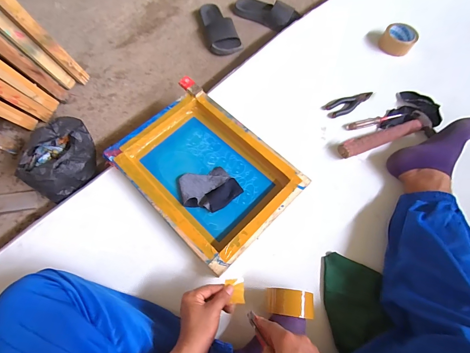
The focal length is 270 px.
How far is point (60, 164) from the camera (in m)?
0.639
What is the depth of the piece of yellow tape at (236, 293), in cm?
50.9
